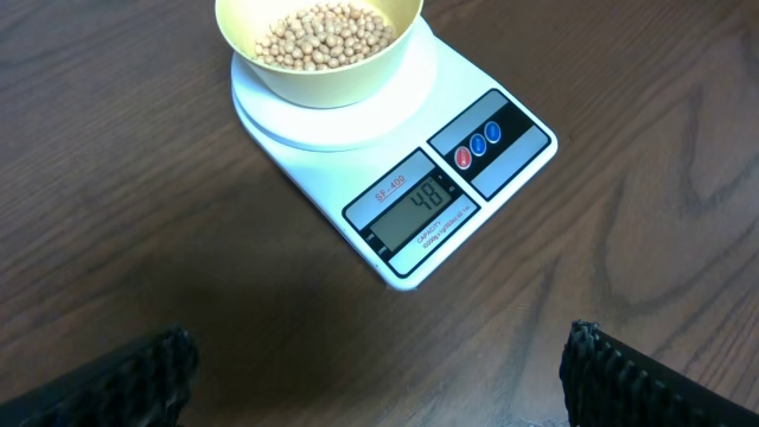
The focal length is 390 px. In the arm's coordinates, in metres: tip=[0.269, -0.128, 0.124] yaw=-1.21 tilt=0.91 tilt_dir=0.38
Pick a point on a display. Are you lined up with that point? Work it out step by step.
Display: pixel (414, 203)
Spot straight below the gripper: (386, 379)
Error right in the picture ≈ 0.018 m
Error up in the picture ≈ 0.098 m
Picture right, in the arm's axes = (cos(yaw), sin(yaw)) = (cos(-1.21), sin(-1.21)) = (0.353, -0.936)
Picture up, in the arm's axes = (-sin(yaw), cos(yaw)) = (0.936, 0.353)
Move = error right × picture right + error up × picture up = 0.018 × (0.353, -0.936) + 0.098 × (0.936, 0.353) = (0.098, 0.018) m
New position = tip + move = (0.269, -0.128) + (0.098, 0.018) = (0.367, -0.110) m
Distance to move = √(0.098² + 0.018²) = 0.100 m
Lined up (within 0.02 m)? 0.100 ≥ 0.02, so no
